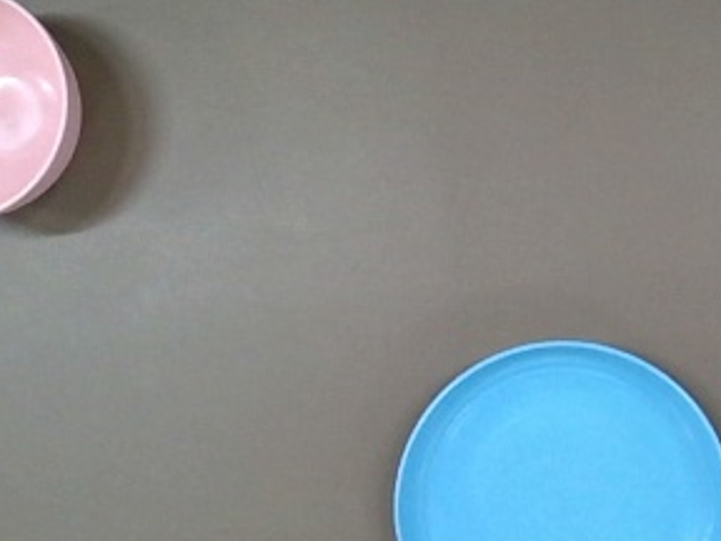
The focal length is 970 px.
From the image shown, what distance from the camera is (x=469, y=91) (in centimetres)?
59.5

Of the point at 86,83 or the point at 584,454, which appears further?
the point at 86,83

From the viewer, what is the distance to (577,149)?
57.9cm

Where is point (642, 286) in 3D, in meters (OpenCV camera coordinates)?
(0.169, 0.009, 0.566)

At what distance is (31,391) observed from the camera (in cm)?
64.9

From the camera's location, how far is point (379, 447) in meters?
0.598

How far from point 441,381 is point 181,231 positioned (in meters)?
0.187

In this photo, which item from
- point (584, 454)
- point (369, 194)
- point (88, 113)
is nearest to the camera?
point (584, 454)

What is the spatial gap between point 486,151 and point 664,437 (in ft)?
0.666

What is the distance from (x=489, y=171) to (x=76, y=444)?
31.0 centimetres

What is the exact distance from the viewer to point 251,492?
61.5 cm

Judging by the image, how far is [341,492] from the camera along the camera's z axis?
1.975 feet

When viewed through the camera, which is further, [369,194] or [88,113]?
[88,113]

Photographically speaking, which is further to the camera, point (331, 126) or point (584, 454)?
point (331, 126)

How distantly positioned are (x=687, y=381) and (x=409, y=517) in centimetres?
18.5

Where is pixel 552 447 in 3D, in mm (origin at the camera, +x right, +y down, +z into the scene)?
(115, 106, 568)

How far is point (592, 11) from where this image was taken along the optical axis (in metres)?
0.581

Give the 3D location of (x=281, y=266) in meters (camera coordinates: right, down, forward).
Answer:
(-0.046, -0.002, 0.617)

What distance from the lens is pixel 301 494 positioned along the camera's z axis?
0.608 meters

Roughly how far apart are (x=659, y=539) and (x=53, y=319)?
1.312 feet

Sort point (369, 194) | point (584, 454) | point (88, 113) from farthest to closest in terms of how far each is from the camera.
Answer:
point (88, 113) → point (369, 194) → point (584, 454)

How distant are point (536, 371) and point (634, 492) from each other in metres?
0.093

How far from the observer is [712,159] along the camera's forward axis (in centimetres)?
56.0
